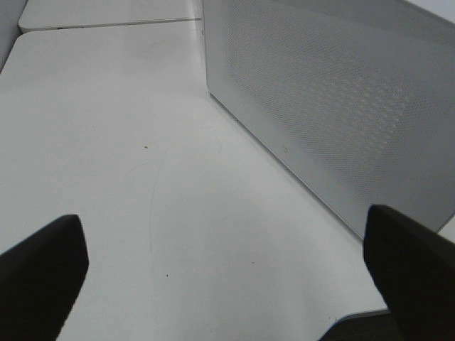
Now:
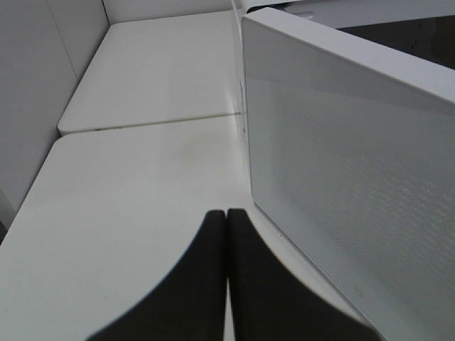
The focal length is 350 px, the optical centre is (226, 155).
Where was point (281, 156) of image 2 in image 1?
[231, 42]
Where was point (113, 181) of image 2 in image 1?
[79, 74]
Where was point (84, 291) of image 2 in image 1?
[60, 158]
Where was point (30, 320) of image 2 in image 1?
[14, 178]
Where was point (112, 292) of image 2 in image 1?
[86, 158]
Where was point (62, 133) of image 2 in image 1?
[24, 31]
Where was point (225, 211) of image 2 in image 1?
[184, 100]
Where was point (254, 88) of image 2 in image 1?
out of view
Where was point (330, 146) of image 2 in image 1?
[268, 24]
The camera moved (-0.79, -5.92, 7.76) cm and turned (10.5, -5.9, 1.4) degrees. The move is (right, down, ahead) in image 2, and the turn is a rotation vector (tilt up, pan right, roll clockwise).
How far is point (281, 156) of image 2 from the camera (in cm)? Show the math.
Same point in image 1: (231, 42)
Lens distortion: small
Without the rotation = (231, 42) rotated by (-10.5, 5.9, -1.4) degrees = (264, 109)
Disparity in y = 109 − 156 = -47 px
Pixels from centre = 109 − 155 = -46 px
Depth = (focal length × move down − pixels from centre × move ahead) / disparity = (350 × (-5.92) − (-46) × 7.76) / (-47) = (-2072 − (-356.96)) / (-47) = -1715.04 / (-47) = 36.5 cm
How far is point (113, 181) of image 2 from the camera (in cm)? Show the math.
Same point in image 1: (79, 74)
Lens distortion: small
Without the rotation = (79, 74) rotated by (-10.5, 5.9, -1.4) degrees = (122, 144)
Disparity in y = 144 − 181 = -37 px
Pixels from centre = 144 − 155 = -11 px
Depth = (focal length × move down − pixels from centre × move ahead) / disparity = (350 × (-5.92) − (-11) × 7.76) / (-37) = (-2072 − (-85.36)) / (-37) = -1986.64 / (-37) = 53.7 cm
